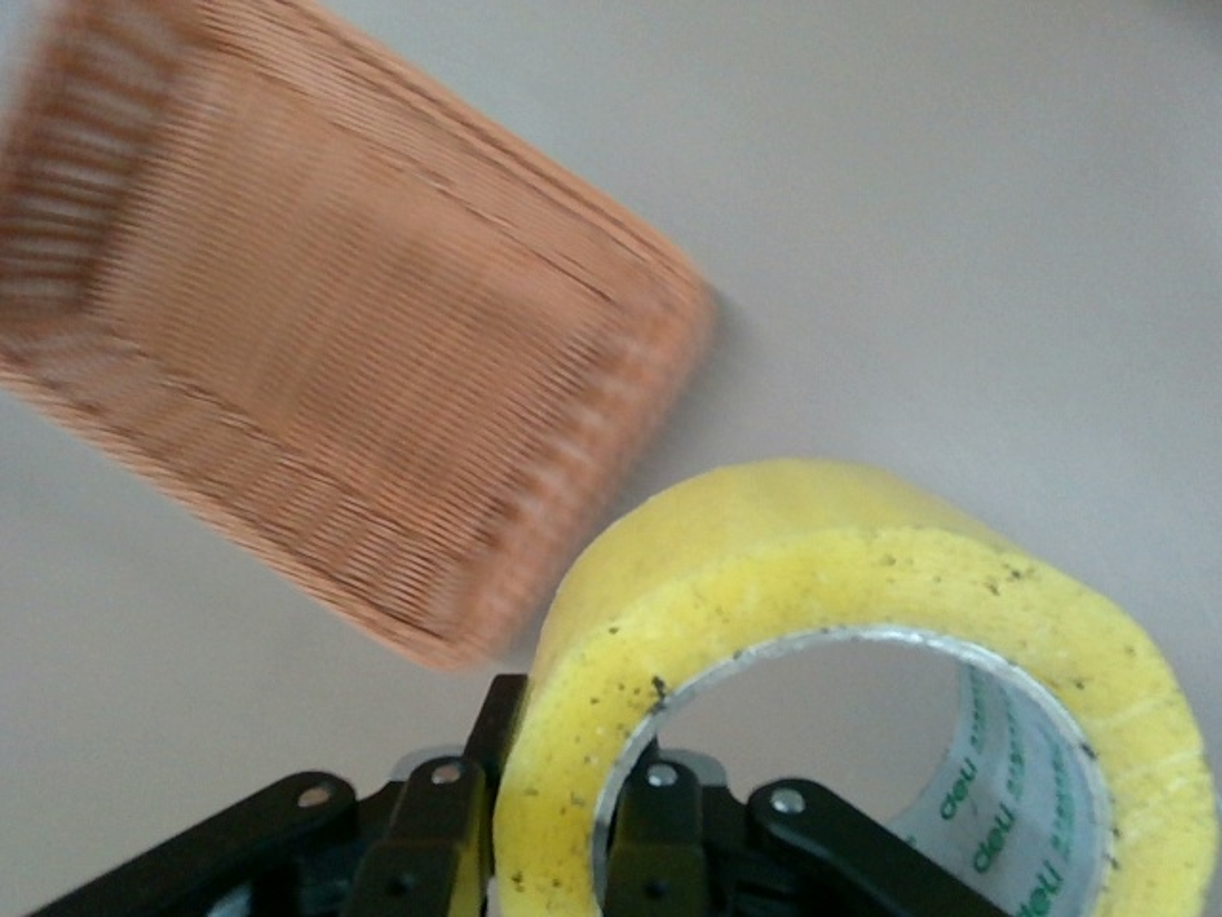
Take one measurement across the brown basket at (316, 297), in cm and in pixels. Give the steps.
True size: about 24.1 cm
Edges: (172, 493), (444, 90)
Apparent size = sqrt((444 - 172)^2 + (493 - 90)^2) = 486 px
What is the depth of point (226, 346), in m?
0.420
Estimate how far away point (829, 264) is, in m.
0.389
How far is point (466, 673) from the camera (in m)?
0.444
